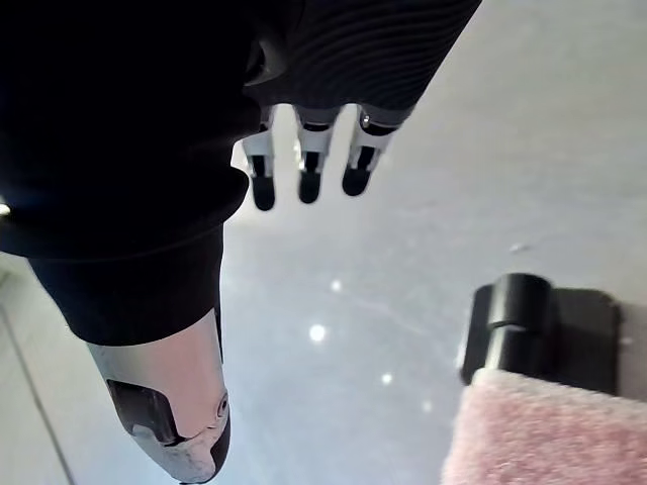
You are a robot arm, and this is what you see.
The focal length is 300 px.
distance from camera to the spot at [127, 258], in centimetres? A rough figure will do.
5cm
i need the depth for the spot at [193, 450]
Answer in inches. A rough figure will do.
5in
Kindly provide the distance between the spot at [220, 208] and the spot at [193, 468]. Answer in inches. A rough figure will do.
5in
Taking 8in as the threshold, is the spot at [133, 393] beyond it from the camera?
no
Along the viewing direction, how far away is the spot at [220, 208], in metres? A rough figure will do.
0.06m
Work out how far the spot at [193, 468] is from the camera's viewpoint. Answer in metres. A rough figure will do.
0.13m
